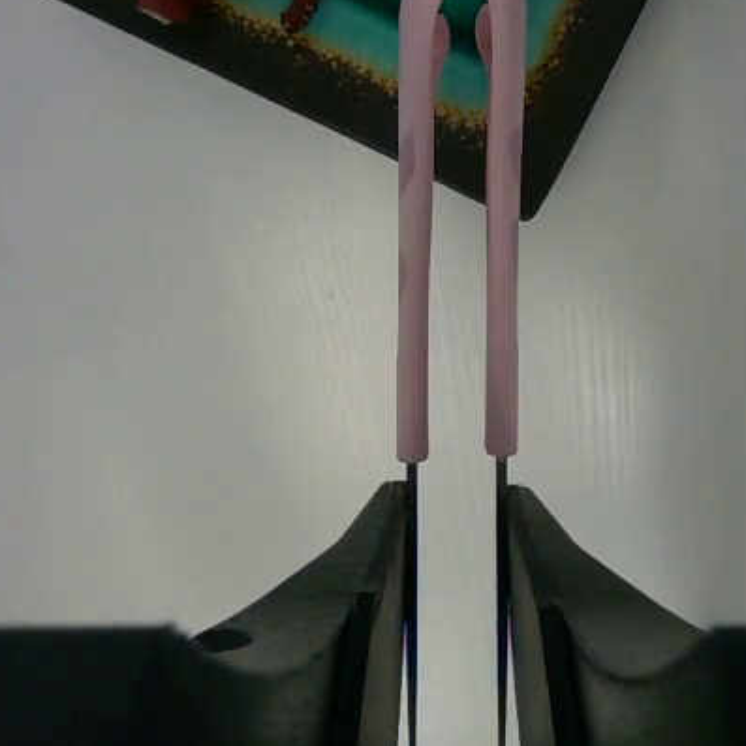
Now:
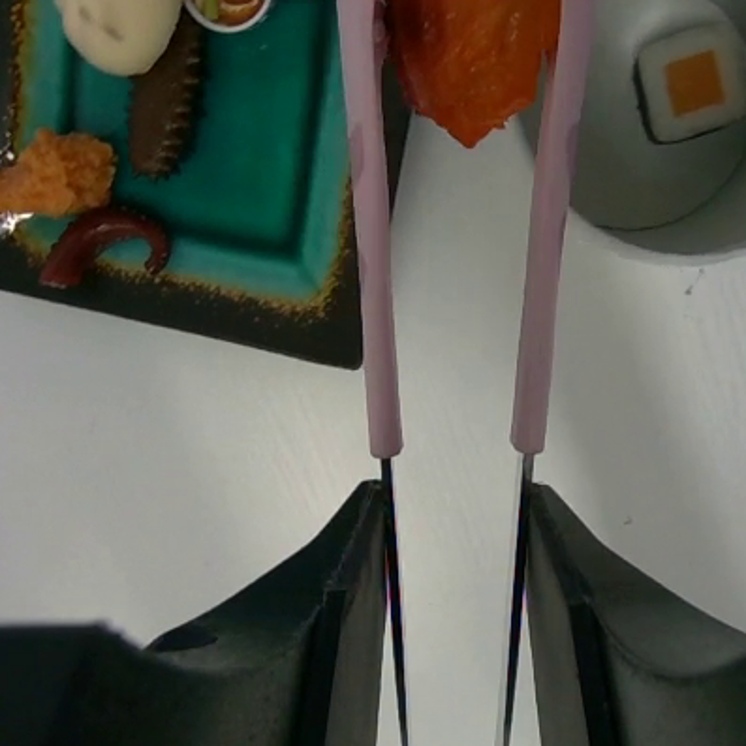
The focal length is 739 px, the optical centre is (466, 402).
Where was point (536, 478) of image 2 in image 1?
[691, 396]
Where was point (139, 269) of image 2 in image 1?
[270, 22]
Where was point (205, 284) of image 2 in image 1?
[353, 62]
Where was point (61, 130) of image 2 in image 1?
out of view
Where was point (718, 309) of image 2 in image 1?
out of view
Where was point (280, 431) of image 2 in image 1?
hidden
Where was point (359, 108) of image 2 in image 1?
moved
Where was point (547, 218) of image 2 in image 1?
moved
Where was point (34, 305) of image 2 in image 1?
[114, 42]
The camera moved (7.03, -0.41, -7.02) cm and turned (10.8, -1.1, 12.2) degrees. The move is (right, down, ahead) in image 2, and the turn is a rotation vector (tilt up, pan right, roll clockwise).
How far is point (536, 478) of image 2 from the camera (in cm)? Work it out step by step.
Match in image 1: (691, 396)
Lens distortion: small
With the camera's turn undone = (691, 396) rotated by (-10.8, 1.1, -12.2) degrees = (717, 486)
Shift in x = 717 - 536 = 181 px
Pixels from centre = 717 - 466 = 251 px
Depth = (focal length * move right - pixels from centre * move ahead) / shift = (739 * 7.03 - 251 * (-7.02)) / 181 = (5195.17 - (-1762.02)) / 181 = 6957.19 / 181 = 38.4 cm
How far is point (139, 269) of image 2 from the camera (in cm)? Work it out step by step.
Match in image 1: (270, 22)
Lens distortion: small
With the camera's turn undone = (270, 22) rotated by (-10.8, 1.1, -12.2) degrees = (242, 228)
Shift in x = 242 - 139 = 103 px
Pixels from centre = 242 - 466 = -224 px
Depth = (focal length * move right - pixels from centre * move ahead) / shift = (739 * 7.03 - (-224) * (-7.02)) / 103 = (5195.17 - 1572.48) / 103 = 3622.69 / 103 = 35.2 cm
